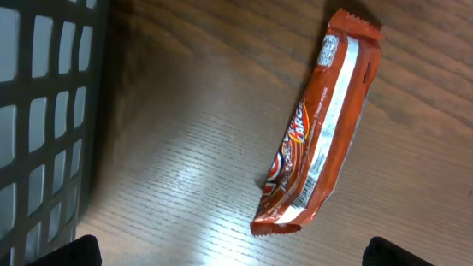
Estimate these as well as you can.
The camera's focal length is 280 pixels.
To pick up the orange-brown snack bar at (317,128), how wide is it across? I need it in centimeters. Around 4.6 cm, I'd say.
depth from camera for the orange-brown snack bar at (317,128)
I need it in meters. It's 0.193 m away.
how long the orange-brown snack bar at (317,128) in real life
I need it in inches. It comes to about 6.5 in.
